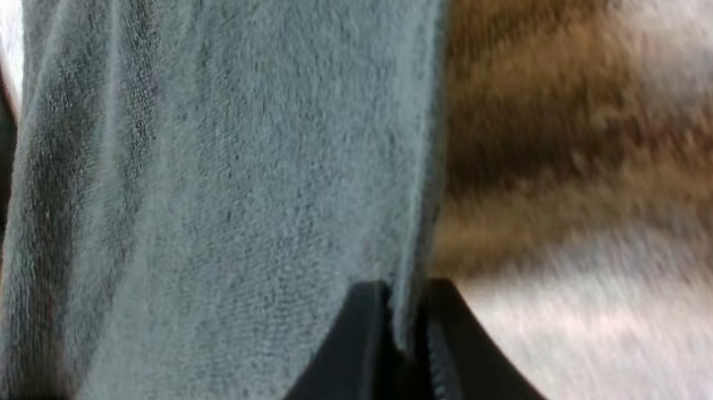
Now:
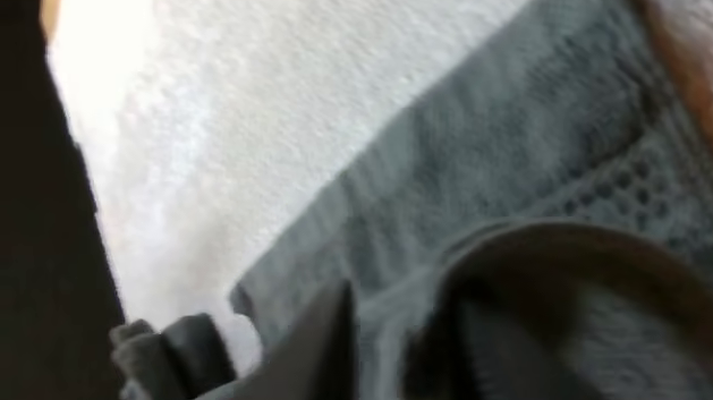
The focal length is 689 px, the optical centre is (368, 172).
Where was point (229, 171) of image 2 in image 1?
out of view
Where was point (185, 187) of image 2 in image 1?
out of view
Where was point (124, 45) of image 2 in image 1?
out of view
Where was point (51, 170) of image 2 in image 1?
out of view
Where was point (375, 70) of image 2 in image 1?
out of view
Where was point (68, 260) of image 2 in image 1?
out of view
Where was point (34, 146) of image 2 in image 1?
out of view
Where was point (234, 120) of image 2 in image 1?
out of view
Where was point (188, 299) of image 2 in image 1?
out of view
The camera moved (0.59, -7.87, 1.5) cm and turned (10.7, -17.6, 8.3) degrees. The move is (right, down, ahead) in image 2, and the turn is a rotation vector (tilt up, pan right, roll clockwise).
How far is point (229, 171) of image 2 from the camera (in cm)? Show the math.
Match in image 1: out of view, so can't triangulate
Depth by eye ≈ 37.5 cm
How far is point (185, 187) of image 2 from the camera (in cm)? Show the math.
Match in image 1: out of view, so can't triangulate
Depth by eye ≈ 44.0 cm
